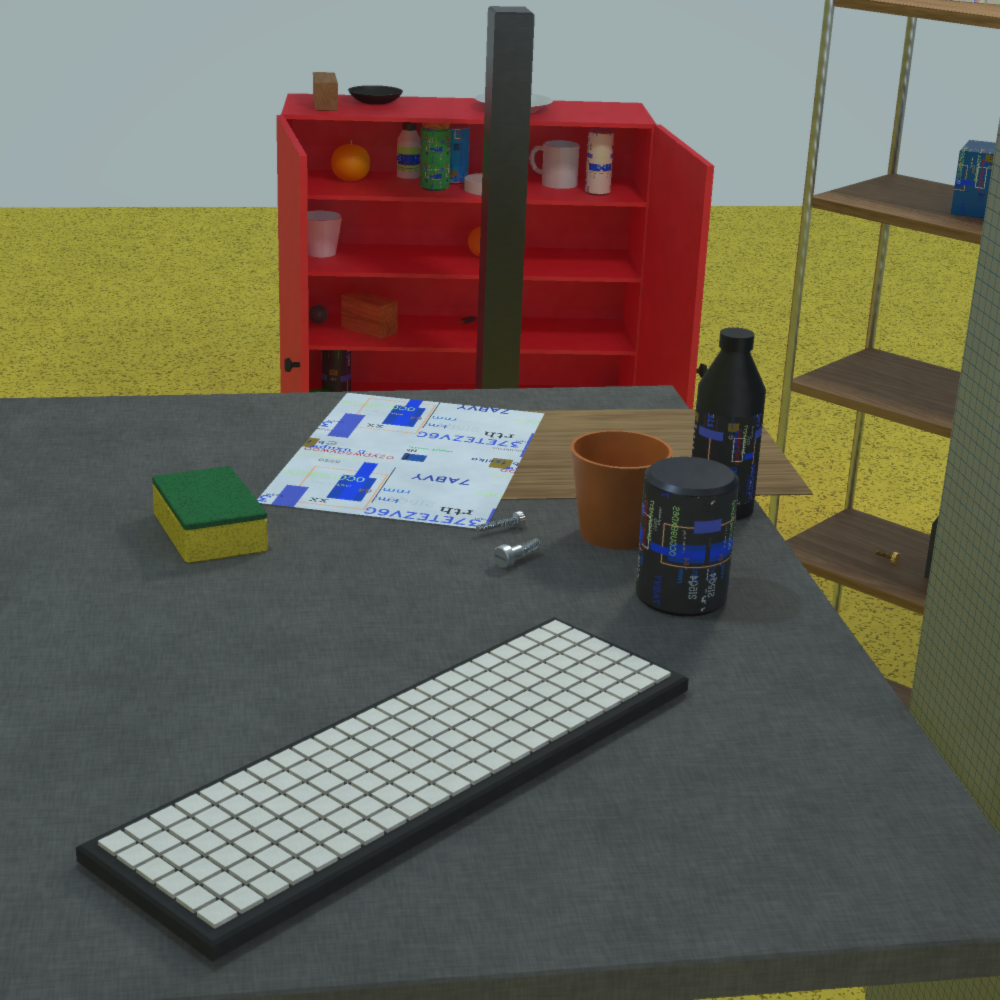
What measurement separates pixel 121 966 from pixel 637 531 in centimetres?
65.2

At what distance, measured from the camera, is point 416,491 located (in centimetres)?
155.7

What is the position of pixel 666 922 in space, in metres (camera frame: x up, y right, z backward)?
(-0.246, 0.097, -0.995)

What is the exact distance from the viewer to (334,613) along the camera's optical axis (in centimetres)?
133.5

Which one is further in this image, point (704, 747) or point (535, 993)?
point (704, 747)

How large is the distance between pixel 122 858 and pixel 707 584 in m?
0.53

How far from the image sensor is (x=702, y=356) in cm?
468.4

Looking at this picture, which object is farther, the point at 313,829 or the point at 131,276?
the point at 131,276

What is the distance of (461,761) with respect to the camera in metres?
1.11

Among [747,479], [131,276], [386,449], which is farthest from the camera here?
[131,276]

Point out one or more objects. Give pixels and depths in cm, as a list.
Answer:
- bolt (515, 520): 148.9 cm
- can (686, 535): 131.9 cm

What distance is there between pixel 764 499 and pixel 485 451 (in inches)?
87.37

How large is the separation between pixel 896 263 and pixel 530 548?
14.688 feet

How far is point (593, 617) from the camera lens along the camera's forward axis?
1.34 m

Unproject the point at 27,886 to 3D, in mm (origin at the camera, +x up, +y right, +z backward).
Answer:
(-227, -278, -1004)

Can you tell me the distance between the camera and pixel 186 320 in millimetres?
4807

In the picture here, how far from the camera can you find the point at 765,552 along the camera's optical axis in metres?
1.47

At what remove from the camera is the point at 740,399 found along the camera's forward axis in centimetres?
147.7
